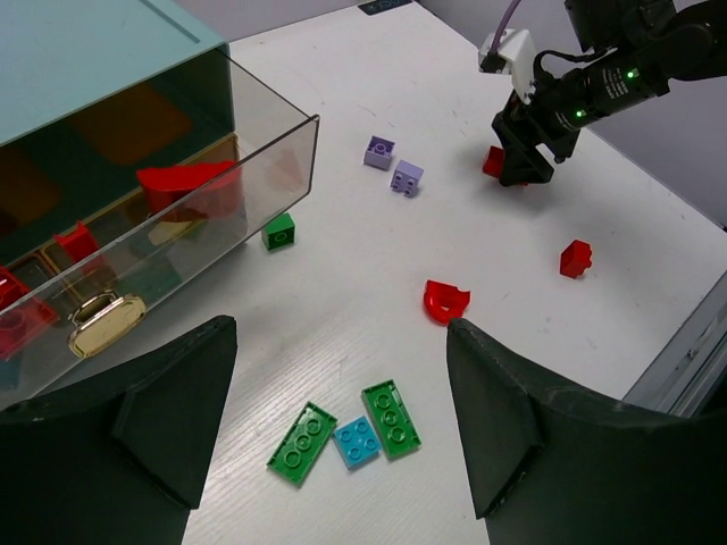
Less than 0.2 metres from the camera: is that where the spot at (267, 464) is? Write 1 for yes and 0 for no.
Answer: 0
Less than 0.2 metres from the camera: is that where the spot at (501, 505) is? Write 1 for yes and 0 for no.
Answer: 1
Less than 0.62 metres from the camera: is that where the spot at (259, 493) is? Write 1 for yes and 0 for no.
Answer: 1
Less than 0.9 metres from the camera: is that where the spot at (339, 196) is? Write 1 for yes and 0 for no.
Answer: 1
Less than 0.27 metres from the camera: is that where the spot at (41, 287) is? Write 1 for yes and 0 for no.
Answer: 1
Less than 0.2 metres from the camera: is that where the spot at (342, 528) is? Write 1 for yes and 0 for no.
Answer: 0
